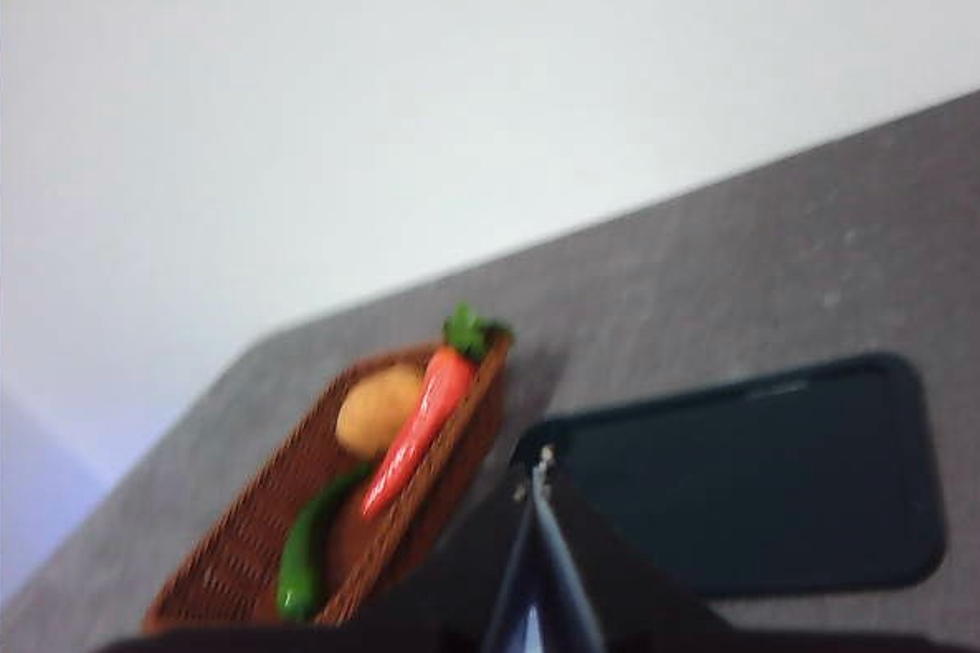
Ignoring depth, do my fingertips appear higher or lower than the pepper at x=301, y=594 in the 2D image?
higher

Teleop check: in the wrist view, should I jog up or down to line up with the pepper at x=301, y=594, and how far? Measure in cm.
down: 25.3 cm

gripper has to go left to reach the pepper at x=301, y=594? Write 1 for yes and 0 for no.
1

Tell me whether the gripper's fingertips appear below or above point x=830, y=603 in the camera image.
above

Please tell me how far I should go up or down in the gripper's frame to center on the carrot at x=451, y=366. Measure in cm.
down: 15.1 cm

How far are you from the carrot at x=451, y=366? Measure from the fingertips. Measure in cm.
about 44.6 cm

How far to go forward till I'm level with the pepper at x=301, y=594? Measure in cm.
about 28.3 cm

